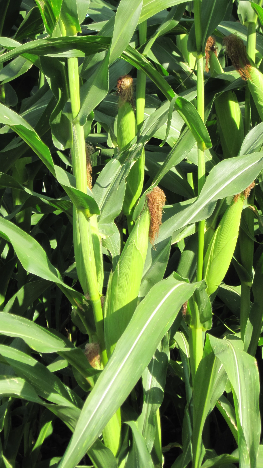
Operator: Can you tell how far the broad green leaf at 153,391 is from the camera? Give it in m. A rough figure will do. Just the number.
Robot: 0.82
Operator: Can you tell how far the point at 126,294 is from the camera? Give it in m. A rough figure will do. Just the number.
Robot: 0.69
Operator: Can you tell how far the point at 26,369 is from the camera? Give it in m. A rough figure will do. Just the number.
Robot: 0.72
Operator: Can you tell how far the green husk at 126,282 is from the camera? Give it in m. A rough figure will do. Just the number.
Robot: 0.68
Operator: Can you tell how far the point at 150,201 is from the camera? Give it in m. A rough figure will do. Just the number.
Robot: 0.69
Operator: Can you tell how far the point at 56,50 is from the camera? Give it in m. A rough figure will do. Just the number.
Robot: 0.66
